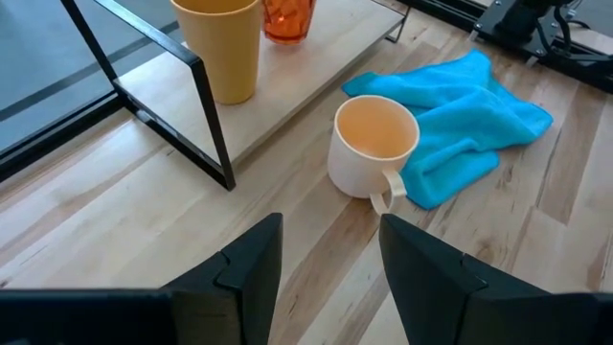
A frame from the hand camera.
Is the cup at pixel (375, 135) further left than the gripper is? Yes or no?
No.
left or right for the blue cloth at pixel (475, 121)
Right.
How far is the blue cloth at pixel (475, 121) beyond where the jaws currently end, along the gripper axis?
31.6 cm.
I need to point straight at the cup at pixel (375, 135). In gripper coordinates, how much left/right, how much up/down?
6.8 cm to the right; 2.6 cm down.
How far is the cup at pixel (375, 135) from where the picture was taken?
36.7 cm.
